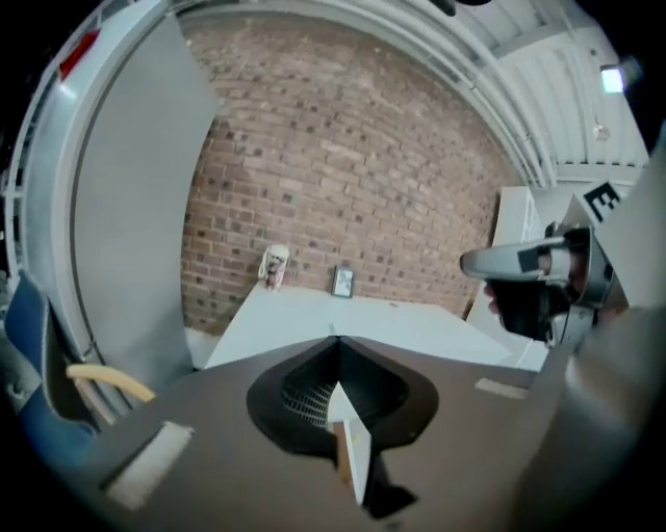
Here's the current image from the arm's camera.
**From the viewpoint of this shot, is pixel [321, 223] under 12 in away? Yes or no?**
No.

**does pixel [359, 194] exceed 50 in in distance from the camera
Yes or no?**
No.

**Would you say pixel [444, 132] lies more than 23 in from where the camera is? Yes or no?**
Yes.

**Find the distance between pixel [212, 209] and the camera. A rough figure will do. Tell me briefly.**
Relative to the camera, pixel [212, 209] sits at a depth of 23 in.

